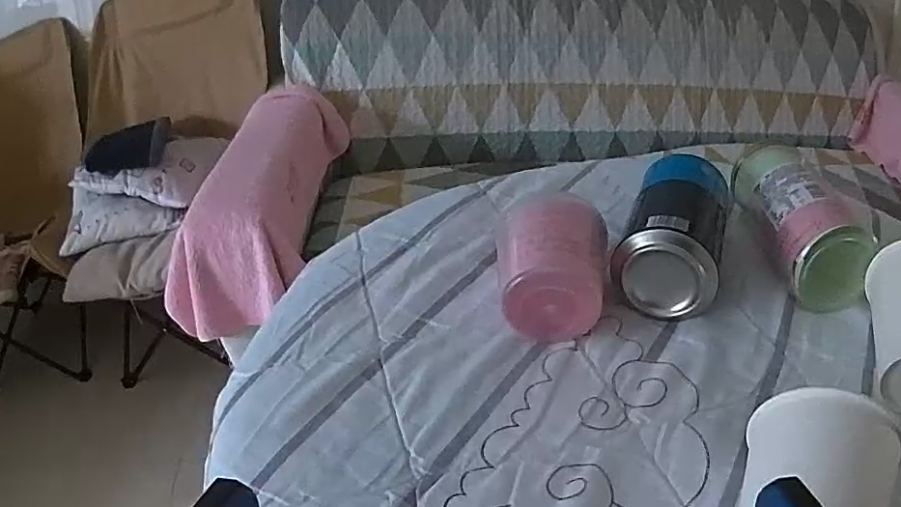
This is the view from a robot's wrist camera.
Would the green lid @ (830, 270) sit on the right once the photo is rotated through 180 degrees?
No.
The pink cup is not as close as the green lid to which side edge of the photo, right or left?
Right.
